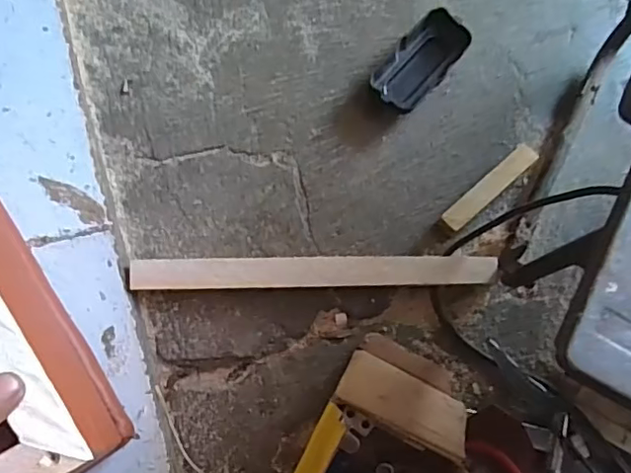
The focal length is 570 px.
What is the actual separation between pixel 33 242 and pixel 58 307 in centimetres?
8.2

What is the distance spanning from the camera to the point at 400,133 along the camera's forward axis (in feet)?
1.877

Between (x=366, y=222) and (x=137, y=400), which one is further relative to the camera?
(x=366, y=222)

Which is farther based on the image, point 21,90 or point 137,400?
point 21,90

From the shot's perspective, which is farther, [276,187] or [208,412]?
[276,187]

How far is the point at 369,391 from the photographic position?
451 mm

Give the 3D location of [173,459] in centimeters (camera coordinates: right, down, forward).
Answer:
(-12.3, 19.4, 46.6)

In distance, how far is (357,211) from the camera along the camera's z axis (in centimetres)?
54.6

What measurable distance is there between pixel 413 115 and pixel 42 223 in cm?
35.8

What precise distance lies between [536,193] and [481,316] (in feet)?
0.429

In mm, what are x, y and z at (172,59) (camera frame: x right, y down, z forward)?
(-137, -164, 578)

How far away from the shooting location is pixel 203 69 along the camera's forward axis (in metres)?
0.576

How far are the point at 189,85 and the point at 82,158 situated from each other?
0.123 meters

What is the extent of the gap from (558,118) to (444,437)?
1.125ft

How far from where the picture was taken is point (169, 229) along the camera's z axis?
20.86 inches

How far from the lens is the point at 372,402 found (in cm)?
44.2

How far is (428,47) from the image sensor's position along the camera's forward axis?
58.2 centimetres

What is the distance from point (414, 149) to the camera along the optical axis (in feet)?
1.860

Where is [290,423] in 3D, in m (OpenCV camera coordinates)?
(-0.022, 0.168, 0.487)

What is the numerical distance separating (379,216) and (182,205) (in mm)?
185

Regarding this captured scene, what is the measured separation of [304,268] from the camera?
1.675 feet
